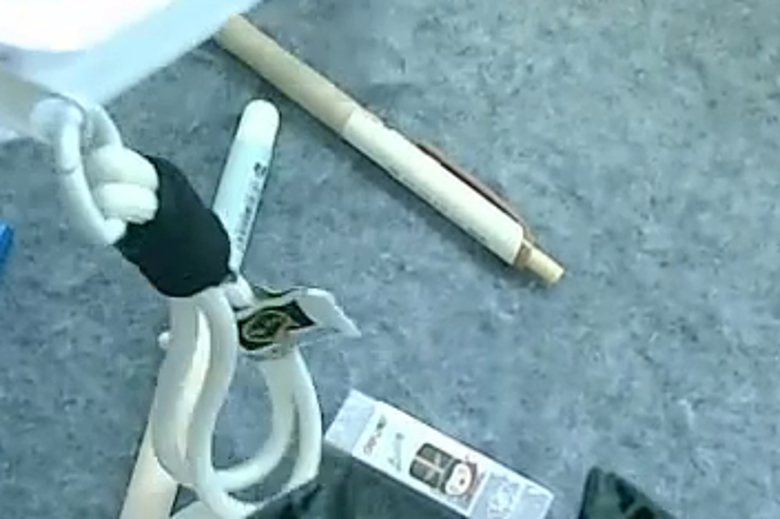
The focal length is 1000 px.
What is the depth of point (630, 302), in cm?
28.9
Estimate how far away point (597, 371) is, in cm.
28.2
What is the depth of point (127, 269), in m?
0.288
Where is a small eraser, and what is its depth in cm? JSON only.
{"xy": [497, 502], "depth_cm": 25.4}
